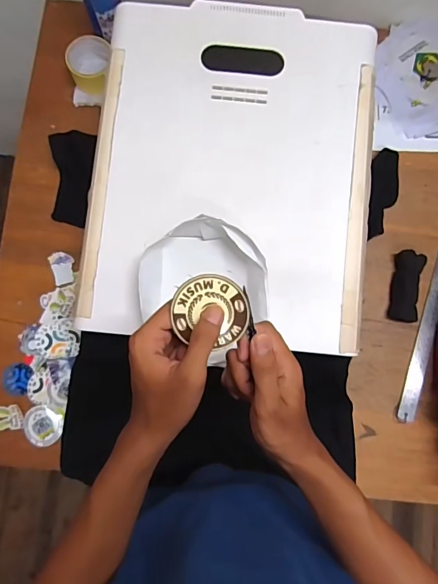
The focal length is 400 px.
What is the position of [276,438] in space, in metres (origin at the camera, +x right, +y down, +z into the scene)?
(0.050, 0.128, 0.343)

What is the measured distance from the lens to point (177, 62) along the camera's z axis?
0.61 m

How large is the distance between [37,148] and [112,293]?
404 millimetres

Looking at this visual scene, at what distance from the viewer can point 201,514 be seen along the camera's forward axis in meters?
0.40

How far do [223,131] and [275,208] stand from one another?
138 mm

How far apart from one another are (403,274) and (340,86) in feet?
1.08

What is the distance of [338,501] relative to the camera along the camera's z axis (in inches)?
13.90

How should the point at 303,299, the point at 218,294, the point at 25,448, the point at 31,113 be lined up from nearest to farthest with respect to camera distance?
1. the point at 218,294
2. the point at 303,299
3. the point at 25,448
4. the point at 31,113

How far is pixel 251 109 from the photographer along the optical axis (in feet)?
1.97

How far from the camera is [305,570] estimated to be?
1.168 ft

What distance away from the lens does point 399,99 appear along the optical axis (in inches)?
30.84

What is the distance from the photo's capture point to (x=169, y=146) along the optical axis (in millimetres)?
591

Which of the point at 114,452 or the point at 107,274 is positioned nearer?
the point at 114,452

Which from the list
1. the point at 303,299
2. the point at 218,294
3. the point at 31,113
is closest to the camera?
the point at 218,294

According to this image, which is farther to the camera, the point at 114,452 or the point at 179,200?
the point at 179,200

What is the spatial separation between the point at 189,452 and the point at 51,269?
41.2 cm

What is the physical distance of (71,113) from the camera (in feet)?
2.59

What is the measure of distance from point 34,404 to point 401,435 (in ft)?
2.10

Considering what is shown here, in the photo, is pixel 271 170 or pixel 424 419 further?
pixel 424 419

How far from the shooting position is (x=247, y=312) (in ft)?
1.13

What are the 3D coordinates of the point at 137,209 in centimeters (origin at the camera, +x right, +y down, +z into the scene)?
(-11.7, -11.7, 57.4)

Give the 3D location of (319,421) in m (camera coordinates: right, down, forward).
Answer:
(0.172, 0.222, 0.677)

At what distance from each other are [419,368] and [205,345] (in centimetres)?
53.7
